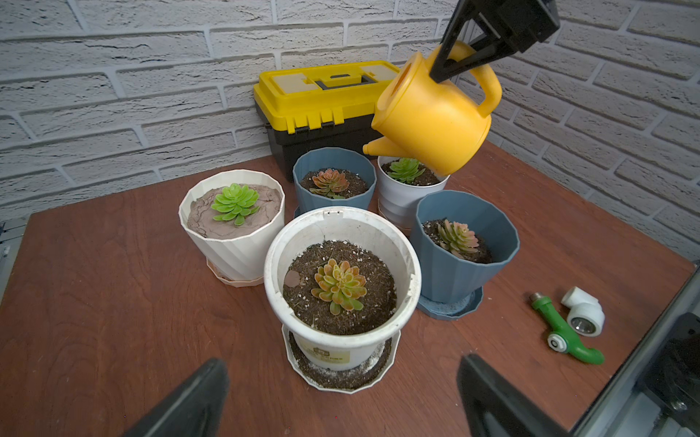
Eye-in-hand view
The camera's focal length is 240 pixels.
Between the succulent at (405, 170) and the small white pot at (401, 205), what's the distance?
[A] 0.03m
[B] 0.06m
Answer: B
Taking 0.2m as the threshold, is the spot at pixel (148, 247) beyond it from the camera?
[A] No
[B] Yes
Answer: B
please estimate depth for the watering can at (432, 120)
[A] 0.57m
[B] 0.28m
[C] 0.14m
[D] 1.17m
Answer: B
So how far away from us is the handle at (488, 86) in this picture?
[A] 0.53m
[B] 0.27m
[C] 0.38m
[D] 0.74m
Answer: B
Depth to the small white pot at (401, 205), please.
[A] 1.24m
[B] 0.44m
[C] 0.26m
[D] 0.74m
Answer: B
